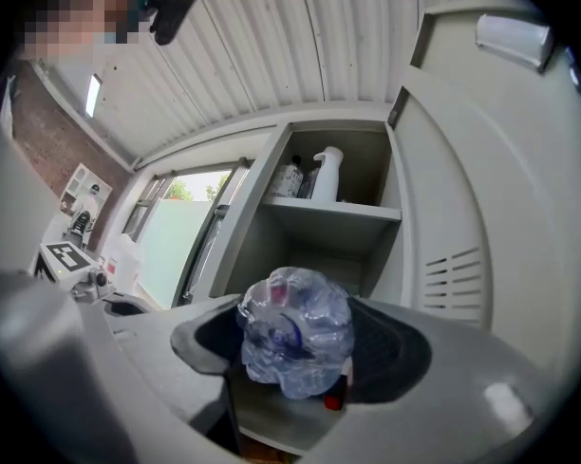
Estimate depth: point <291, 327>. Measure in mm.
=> approx. 84 mm
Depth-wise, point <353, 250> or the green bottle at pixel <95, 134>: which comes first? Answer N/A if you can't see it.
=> N/A
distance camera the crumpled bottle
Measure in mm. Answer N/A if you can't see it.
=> approx. 84 mm
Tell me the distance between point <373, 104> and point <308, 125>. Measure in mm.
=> approx. 1115 mm
